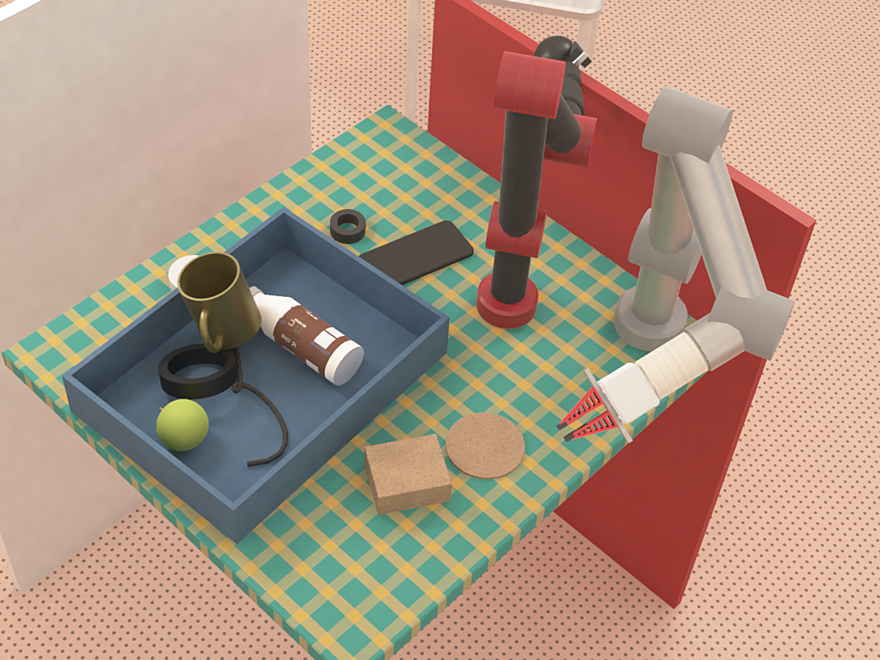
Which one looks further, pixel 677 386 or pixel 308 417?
pixel 308 417

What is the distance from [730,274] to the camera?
1.65m

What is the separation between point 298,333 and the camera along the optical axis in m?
1.91

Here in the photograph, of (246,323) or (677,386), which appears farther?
(246,323)

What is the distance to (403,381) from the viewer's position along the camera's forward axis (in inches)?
75.20

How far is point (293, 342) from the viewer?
6.278ft

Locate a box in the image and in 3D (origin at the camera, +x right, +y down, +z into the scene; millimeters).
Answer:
(407, 474), at (-40, 178, 1799)

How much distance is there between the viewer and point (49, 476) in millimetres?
2536

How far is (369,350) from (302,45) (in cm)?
64.4

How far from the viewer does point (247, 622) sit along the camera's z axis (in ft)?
8.77

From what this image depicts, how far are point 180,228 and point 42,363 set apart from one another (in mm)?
529

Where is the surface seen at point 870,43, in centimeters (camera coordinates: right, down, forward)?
(113.2, -75.2, 383.4)

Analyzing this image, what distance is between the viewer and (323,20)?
3786mm

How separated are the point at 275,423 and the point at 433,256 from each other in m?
0.36

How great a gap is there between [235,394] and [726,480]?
4.387ft

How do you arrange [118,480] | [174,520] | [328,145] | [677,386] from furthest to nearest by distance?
1. [118,480]
2. [328,145]
3. [174,520]
4. [677,386]

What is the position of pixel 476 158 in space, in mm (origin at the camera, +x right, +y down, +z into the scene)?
(59, -282, 2390)

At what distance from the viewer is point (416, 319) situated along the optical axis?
1959 mm
